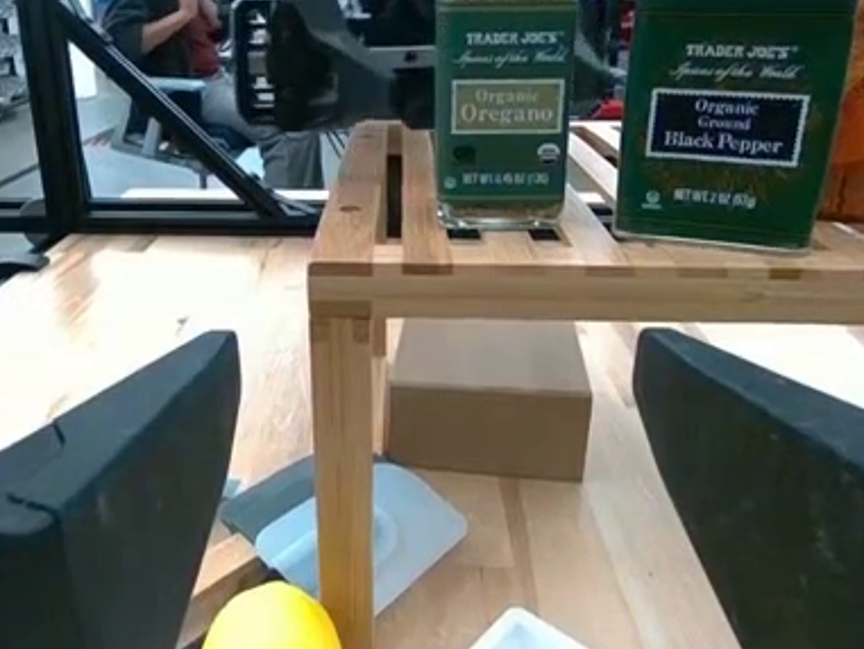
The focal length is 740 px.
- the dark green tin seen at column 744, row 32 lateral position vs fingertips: right: 9.9 cm
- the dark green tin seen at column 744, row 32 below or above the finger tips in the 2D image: above
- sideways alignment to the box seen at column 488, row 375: right: 5.1 cm
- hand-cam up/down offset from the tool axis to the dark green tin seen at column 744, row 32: up: 4.0 cm
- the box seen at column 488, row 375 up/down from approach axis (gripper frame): down: 14.2 cm
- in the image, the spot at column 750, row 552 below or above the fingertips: below
